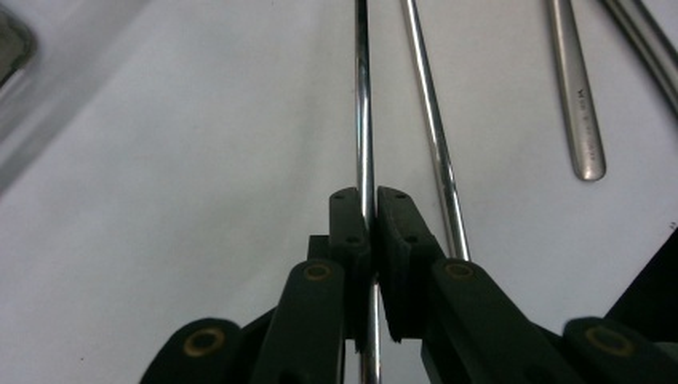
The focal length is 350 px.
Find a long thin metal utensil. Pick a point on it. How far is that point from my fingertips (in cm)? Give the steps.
Where the fingertips would meet: pixel (368, 215), depth ≈ 11.4 cm
Long thin metal utensil: pixel (587, 154), depth ≈ 14.5 cm
Ahead = object depth − fingertip depth = 14.5 − 11.4 = 3.1 cm
Right of the fingertips ≈ 9.5 cm
Down from the fingertips ≈ -2.3 cm
Total distance = √(ahead² + right² + down²) = √(3.1² + 9.5² + (-2.3)²) = 10.3 cm
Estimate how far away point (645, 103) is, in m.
0.15
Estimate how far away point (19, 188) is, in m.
0.13
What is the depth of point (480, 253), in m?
0.14
